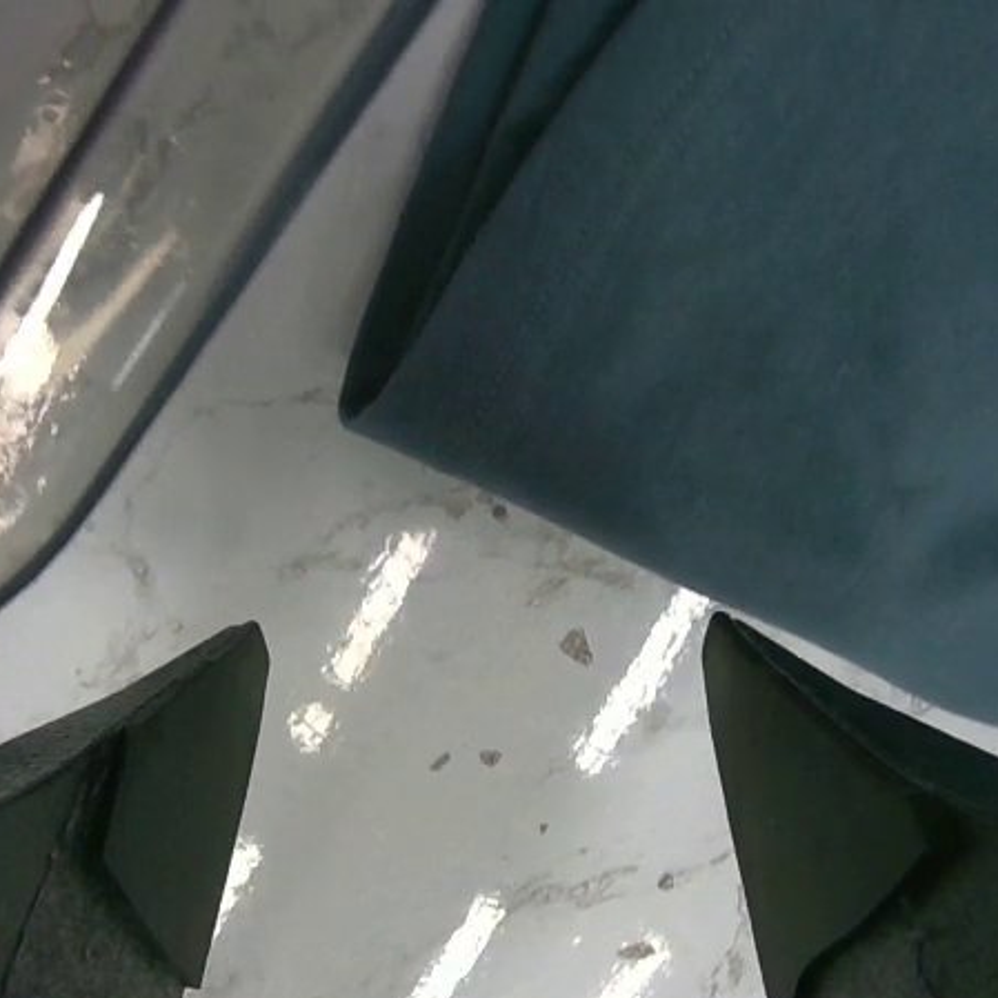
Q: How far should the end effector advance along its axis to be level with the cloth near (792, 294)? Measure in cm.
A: 6.5 cm
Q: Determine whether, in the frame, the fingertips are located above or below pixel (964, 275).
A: below
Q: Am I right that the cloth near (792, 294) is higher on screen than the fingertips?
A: yes
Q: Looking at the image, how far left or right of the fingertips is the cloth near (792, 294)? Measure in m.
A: right by 0.061 m
